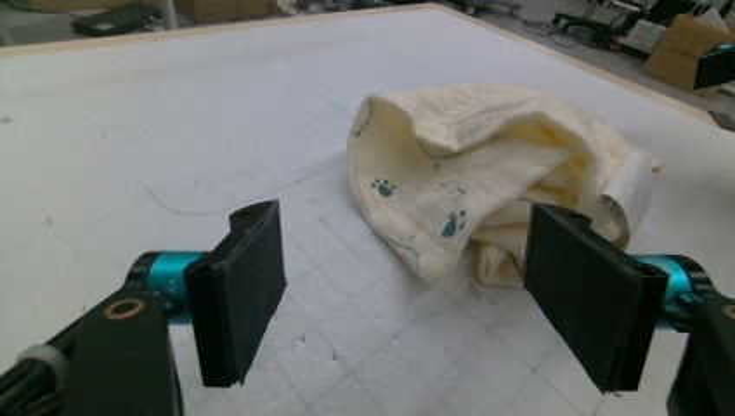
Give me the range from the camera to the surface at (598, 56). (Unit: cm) 274.7 centimetres
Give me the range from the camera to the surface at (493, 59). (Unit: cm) 42.2 centimetres
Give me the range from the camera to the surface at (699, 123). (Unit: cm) 37.7 centimetres
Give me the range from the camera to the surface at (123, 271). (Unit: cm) 16.0 centimetres
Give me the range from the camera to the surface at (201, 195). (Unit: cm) 20.0 centimetres
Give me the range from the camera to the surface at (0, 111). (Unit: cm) 22.8 centimetres
